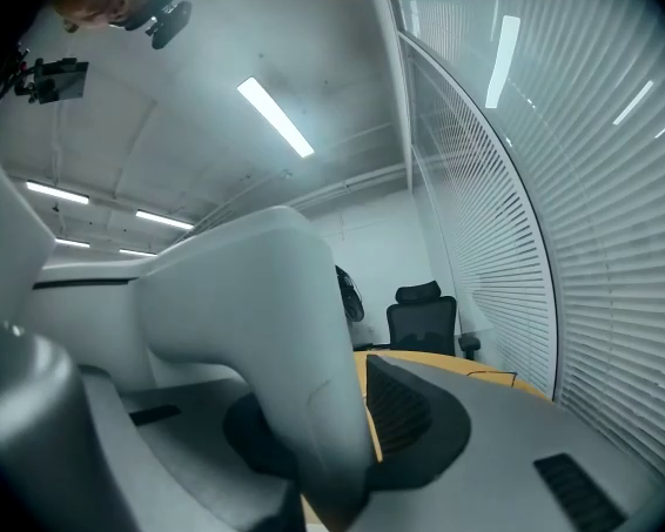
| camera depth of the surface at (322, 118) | 235 centimeters |
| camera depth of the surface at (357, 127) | 256 centimeters |
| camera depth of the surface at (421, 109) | 91 centimeters |
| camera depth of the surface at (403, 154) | 224 centimeters |
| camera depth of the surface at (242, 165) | 305 centimeters |
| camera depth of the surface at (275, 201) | 398 centimeters |
